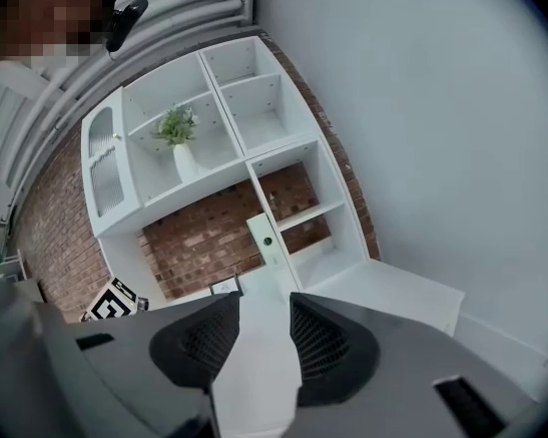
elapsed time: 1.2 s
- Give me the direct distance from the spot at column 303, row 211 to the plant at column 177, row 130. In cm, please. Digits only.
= 65
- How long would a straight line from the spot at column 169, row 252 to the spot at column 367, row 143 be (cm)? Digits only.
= 124
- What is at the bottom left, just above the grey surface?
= It is a black and white patterned square that looks like a printed marker.
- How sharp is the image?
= Somewhat soft, with wide-angle distortion
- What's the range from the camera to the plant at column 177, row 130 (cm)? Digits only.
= 46
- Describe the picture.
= A wrist or gripper camera with two dark fingers looks at a white shelving unit against a brick wall, with a vase of greenery on one shelf and a plain pale wall to the right.
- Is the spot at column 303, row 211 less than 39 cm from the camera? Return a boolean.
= false
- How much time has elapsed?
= The elapsed time is 1.2 seconds.
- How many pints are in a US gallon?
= 8 pints
